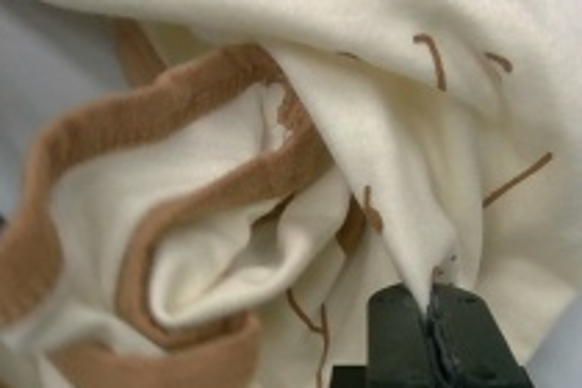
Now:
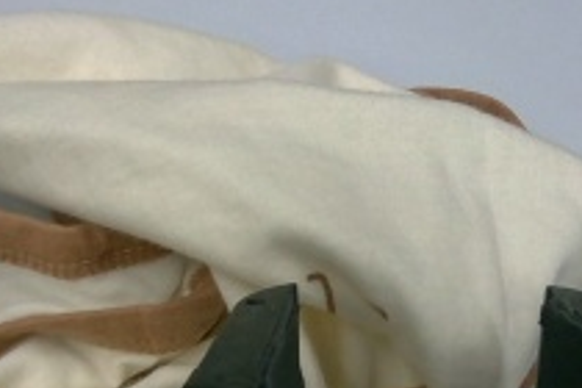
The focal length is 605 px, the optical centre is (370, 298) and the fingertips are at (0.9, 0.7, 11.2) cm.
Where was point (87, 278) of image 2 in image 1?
[177, 133]
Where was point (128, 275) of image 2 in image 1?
[213, 123]
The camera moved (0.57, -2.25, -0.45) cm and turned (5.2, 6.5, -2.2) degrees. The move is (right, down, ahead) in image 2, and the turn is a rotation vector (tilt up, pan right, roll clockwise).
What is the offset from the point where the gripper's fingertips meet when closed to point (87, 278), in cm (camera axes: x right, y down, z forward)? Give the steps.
Same point in image 1: (177, 133)
Lens distortion: small
With the camera's turn undone = (177, 133) rotated by (-5.2, -6.5, 2.2) degrees = (109, 176)
Parallax in y = 176 − 278 = -102 px
Pixels from centre = 176 − 298 = -122 px
Depth = (focal length × move down − pixels from centre × move ahead) / parallax = (605 × (-2.25) − (-122) × (-0.45)) / (-102) = (-1361.25 − 54.9) / (-102) = -1416.15 / (-102) = 13.9 cm
Right of the camera = (x − centre x) × depth / focal length = (87 − 370) × 13.9 / 605 = -6.5 cm
Down from the camera = (y − centre y) × depth / focal length = (278 − 298) × 13.9 / 605 = -0.5 cm
Offset = (right, down, depth) − fingertips = (-6.5, -0.5, 13.9) − (0.9, 0.7, 11.2) = (-7.4, -1.2, 2.7) cm
Between the fingers? no
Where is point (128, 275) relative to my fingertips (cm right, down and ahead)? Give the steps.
Same point in image 1: (213, 123)
Lens distortion: small
With the camera's turn undone = (213, 123) rotated by (-5.2, -6.5, 2.2) degrees = (148, 169)
Parallax in y = 169 − 275 = -106 px
Pixels from centre = 169 − 298 = -129 px
Depth = (focal length × move down − pixels from centre × move ahead) / parallax = (605 × (-2.25) − (-129) × (-0.45)) / (-106) = (-1361.25 − 58.05) / (-106) = -1419.3 / (-106) = 13.4 cm
Right of the camera = (x − centre x) × depth / focal length = (128 − 370) × 13.4 / 605 = -5.4 cm
Down from the camera = (y − centre y) × depth / focal length = (275 − 298) × 13.4 / 605 = -0.5 cm
Offset = (right, down, depth) − fingertips = (-5.4, -0.5, 13.4) − (0.9, 0.7, 11.2) = (-6.3, -1.2, 2.2) cm
Between the fingers? no
